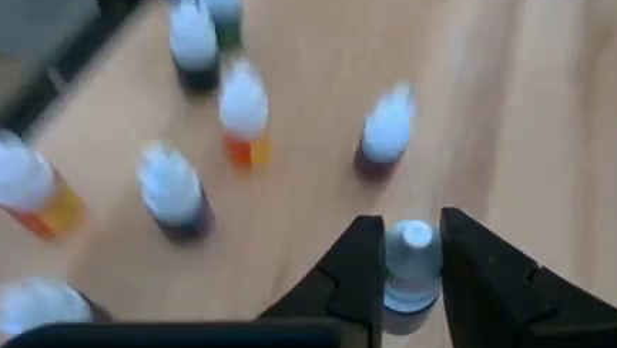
Query: I want to know how far the surface at <251, 243> is from the surface at <42, 287>.
Result: about 7.0 centimeters
Query: Range to the surface at <42, 287>?
Result: about 13.0 centimeters
Query: How distant is the surface at <550, 174> from the surface at <201, 216>?
Result: about 15.6 centimeters
Query: Ranking the surface at <3, 167> and the surface at <550, 174> by distance from the camera, which comes out farther?
Result: the surface at <550, 174>
Query: Say the depth of the surface at <201, 216>.
Result: about 16.6 centimeters
Query: Is it the case that the surface at <586, 84> lies farther from the camera than the surface at <251, 243>? (yes/no)
Result: yes
Query: Can you tell how far the surface at <314, 298> is from the camera?
Result: about 6.6 centimeters
Query: What distance separates the surface at <3, 167> from the surface at <314, 298>?
Result: about 11.9 centimeters
